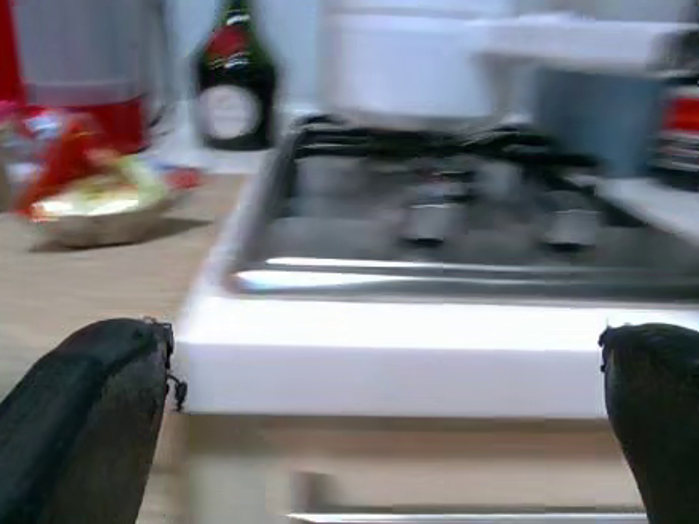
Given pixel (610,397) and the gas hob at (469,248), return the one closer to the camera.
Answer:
pixel (610,397)
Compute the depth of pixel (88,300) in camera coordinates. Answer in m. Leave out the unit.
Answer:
0.274
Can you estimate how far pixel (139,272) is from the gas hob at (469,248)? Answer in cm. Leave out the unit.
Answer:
16.5
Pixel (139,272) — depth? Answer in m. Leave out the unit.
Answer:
0.309
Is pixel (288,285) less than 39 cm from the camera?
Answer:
Yes.
